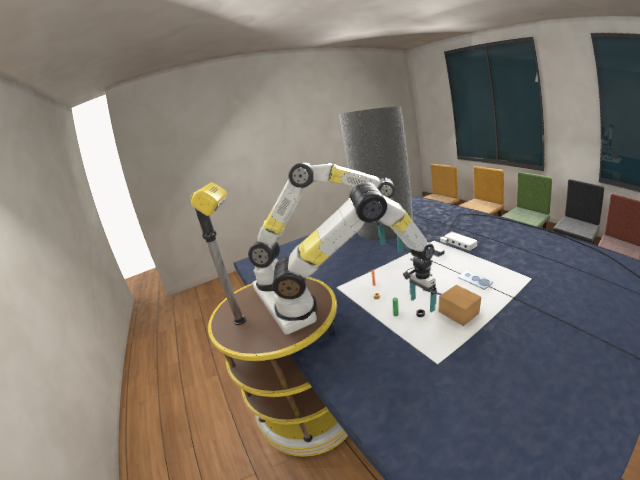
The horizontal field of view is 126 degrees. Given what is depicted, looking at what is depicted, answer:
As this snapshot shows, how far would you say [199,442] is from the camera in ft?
4.740

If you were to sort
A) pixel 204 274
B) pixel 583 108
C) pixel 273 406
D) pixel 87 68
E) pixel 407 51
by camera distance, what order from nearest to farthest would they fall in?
1. pixel 273 406
2. pixel 87 68
3. pixel 583 108
4. pixel 204 274
5. pixel 407 51

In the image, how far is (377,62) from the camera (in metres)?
3.839

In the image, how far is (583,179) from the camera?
2.341 meters

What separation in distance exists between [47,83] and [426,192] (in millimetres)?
5474

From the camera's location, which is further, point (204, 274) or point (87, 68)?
point (204, 274)

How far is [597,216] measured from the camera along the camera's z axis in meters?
1.970

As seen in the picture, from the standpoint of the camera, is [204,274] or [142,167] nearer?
[142,167]

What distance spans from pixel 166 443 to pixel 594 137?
481.5 cm

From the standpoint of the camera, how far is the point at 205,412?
5.522 feet

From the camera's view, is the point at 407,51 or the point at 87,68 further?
the point at 407,51

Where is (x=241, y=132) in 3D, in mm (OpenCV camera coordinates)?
(-954, -1306, 3278)

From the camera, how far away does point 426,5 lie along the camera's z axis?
2.026 m

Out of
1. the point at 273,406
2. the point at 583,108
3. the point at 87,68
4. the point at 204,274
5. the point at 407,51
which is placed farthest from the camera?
the point at 407,51

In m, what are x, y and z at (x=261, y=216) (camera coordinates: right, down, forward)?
(-0.758, -0.304, 3.702)

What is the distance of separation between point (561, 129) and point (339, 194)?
3.163m

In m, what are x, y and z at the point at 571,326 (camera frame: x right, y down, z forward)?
(1.069, 0.368, 0.868)

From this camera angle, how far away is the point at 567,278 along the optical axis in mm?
1140

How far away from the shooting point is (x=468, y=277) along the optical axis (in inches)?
54.25

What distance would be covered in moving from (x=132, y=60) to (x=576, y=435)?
147.07 inches

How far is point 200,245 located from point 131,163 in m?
1.328

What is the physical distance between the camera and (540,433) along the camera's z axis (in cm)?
55.2

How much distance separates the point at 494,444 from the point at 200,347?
242.0cm
